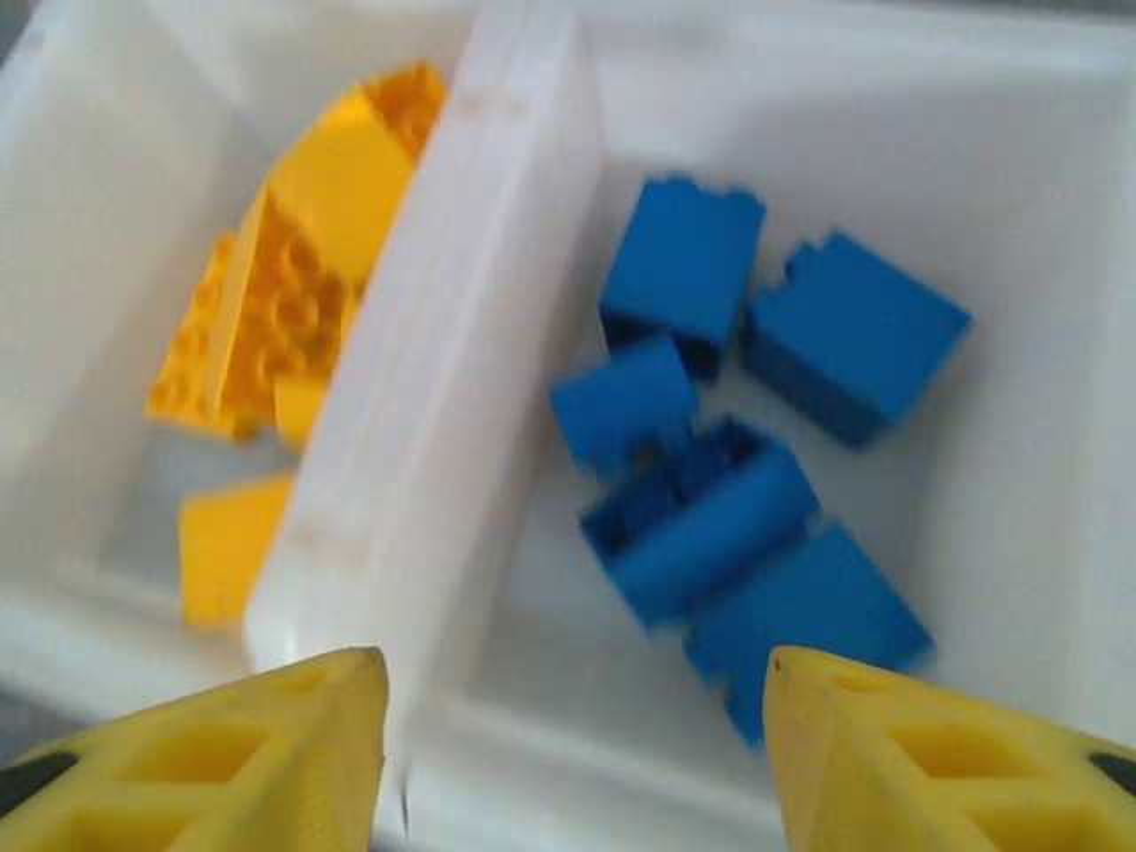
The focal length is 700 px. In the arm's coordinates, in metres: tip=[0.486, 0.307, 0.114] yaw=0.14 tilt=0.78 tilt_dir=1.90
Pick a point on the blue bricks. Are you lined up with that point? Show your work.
Blue bricks: at (746, 480)
Going straight down, the gripper lands at: (639, 663)
Error right in the image ≈ 0.028 m
Error up in the image ≈ 0.038 m
Image right, in the arm's axes = (cos(yaw), sin(yaw)) = (cos(0.14), sin(0.14)) = (0.990, 0.140)
Image up, in the arm's axes = (-sin(yaw), cos(yaw)) = (-0.140, 0.990)
Move = error right × image right + error up × image up = 0.028 × (0.990, 0.140) + 0.038 × (-0.140, 0.990) = (0.022, 0.042) m
New position = tip + move = (0.486, 0.307) + (0.022, 0.042) = (0.508, 0.349) m
Distance to move = √(0.022² + 0.042²) = 0.047 m
Lined up (within 0.02 m)? 0.047 ≥ 0.02, so no
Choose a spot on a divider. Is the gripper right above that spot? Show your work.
Divider: at (480, 267)
Going straight down, the gripper lands at: (639, 663)
Error right in the image ≈ -0.019 m
Error up in the image ≈ 0.070 m
Image right, in the arm's axes = (cos(yaw), sin(yaw)) = (cos(0.14), sin(0.14)) = (0.990, 0.140)
Image up, in the arm's axes = (-sin(yaw), cos(yaw)) = (-0.140, 0.990)
Move = error right × image right + error up × image up = -0.019 × (0.990, 0.140) + 0.070 × (-0.140, 0.990) = (-0.029, 0.067) m
New position = tip + move = (0.486, 0.307) + (-0.029, 0.067) = (0.457, 0.374) m
Distance to move = √((-0.029)² + 0.067²) = 0.073 m
Lined up (within 0.02 m)? 0.073 ≥ 0.02, so no
